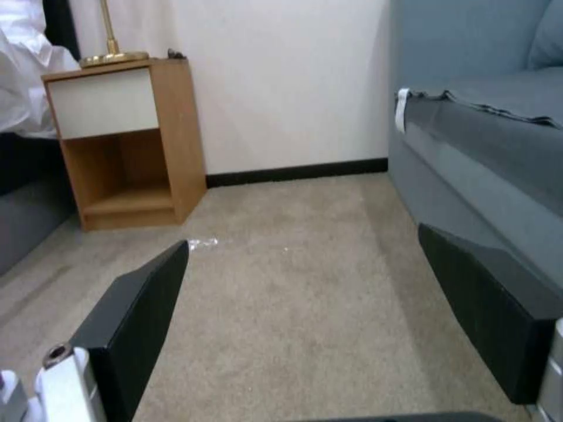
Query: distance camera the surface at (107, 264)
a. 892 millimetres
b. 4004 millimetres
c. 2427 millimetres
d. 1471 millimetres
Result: a
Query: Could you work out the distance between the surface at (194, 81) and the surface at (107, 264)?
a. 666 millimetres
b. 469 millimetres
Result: a
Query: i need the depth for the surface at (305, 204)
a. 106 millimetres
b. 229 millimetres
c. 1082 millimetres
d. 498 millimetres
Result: c
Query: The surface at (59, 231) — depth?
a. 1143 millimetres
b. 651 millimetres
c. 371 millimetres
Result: a
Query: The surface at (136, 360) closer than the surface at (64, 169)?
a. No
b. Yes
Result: b
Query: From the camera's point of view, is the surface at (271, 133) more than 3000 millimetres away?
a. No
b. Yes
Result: a
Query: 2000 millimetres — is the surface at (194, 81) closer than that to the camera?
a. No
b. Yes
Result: b
